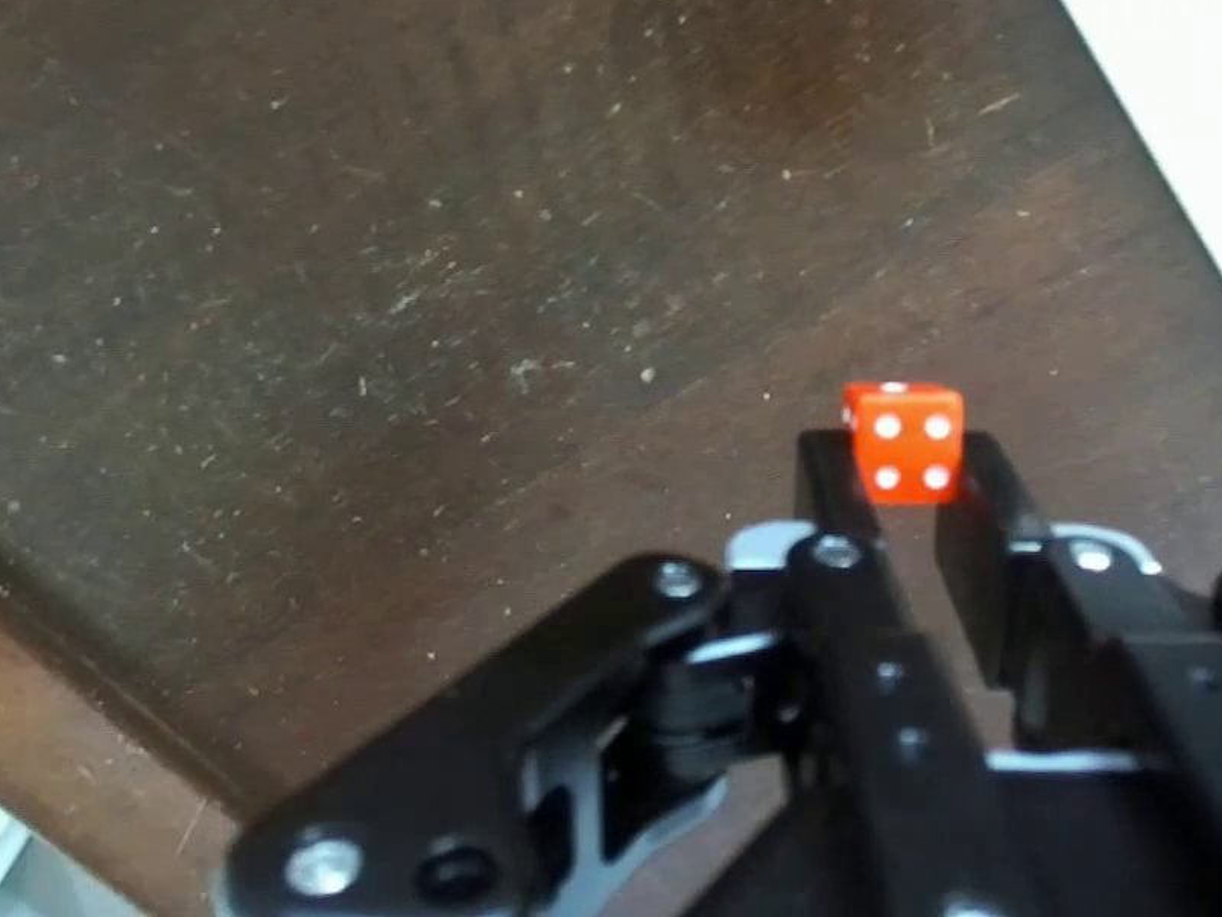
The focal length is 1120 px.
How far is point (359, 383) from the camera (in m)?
0.278
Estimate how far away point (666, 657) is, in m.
0.111
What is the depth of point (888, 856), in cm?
7.4
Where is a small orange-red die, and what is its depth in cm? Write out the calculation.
Position in the image: (906, 447)
Endpoints: (904, 383), (904, 507)
Size in the image = 507 − 383 = 124 px
Actual size ≈ 1.8 cm
Distance from the camera = focal length × actual size ÷ size in the image = 1120 × 1.8 ÷ 124 = 16.3 cm
